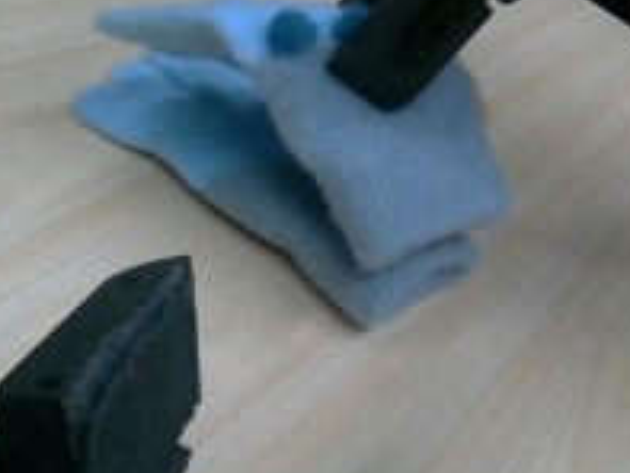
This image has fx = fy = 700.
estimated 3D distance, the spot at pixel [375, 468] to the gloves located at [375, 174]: 74 mm
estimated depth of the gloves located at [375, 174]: 181 mm
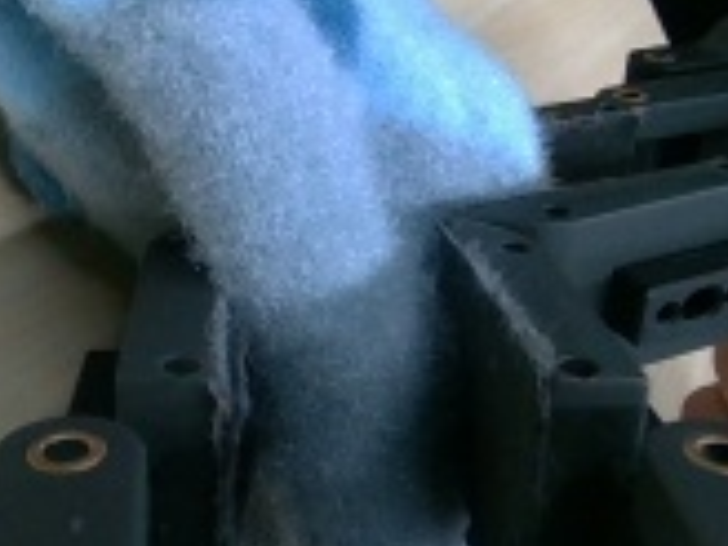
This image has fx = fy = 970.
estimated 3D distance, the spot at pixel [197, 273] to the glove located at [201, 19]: 22 mm
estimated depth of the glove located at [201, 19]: 77 mm
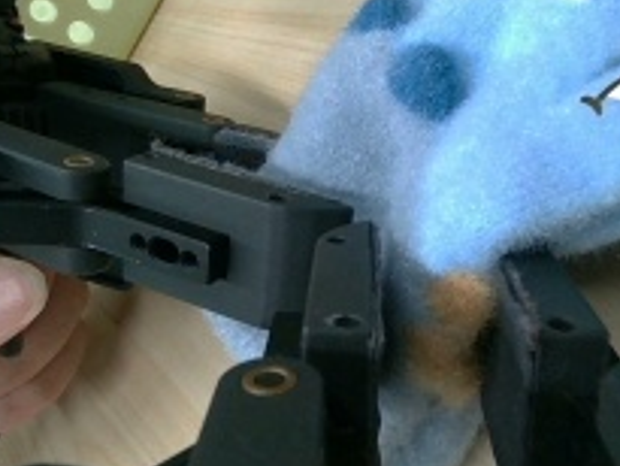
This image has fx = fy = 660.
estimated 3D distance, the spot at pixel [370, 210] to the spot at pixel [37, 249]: 60 mm
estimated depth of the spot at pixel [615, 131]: 79 mm
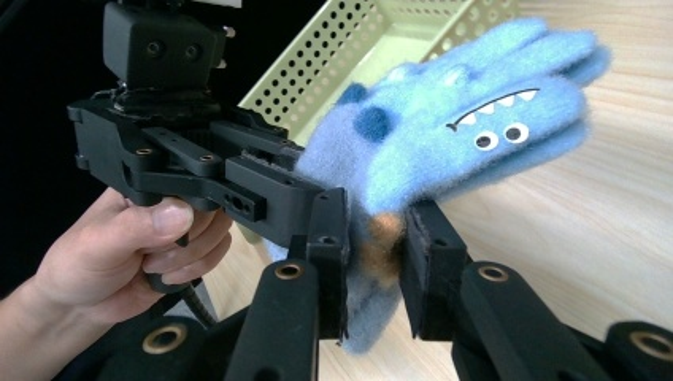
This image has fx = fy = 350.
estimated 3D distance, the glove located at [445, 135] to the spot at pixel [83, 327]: 235 mm
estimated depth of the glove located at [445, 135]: 87 mm
